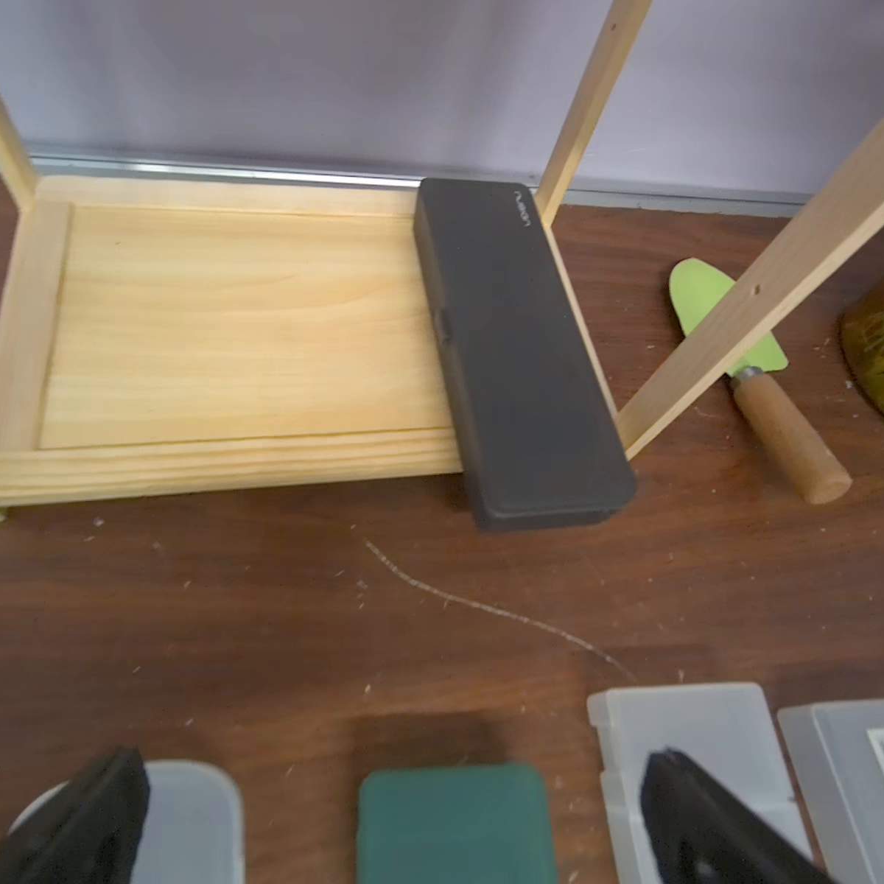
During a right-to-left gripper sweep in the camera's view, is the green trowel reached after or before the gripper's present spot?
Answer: before
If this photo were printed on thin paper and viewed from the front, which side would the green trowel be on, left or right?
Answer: right
